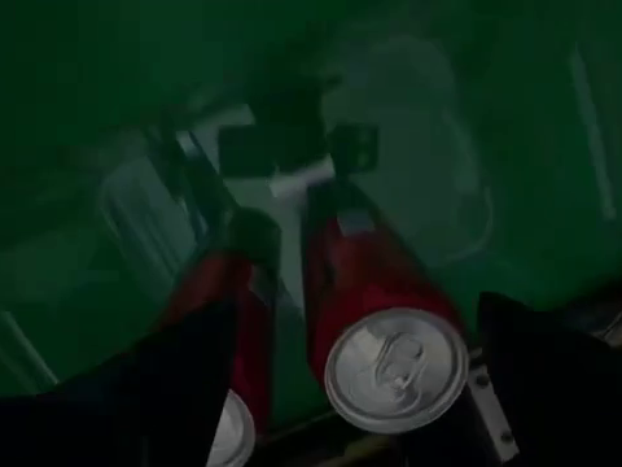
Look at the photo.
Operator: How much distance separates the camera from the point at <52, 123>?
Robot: Approximately 24.6 centimetres.
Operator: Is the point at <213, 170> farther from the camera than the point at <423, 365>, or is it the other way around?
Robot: The point at <213, 170>.
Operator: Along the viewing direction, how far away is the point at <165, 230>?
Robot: Approximately 26.7 centimetres.
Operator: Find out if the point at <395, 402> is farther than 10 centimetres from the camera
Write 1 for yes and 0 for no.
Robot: 1
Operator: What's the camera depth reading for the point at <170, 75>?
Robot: Approximately 24.1 centimetres.
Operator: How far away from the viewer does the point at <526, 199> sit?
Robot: Approximately 26.9 centimetres.
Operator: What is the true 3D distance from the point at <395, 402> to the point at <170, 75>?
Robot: Approximately 20.8 centimetres.
